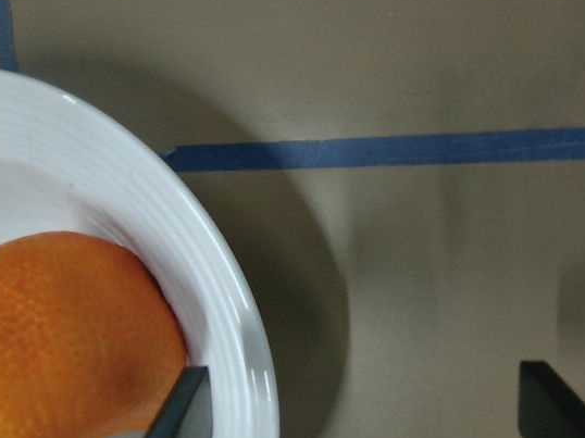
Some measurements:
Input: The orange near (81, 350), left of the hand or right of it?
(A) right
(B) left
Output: B
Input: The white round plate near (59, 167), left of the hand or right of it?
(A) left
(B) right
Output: A
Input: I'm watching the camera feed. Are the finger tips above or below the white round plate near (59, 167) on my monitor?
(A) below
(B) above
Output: A
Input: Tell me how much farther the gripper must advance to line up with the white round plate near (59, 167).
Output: 1.6 centimeters
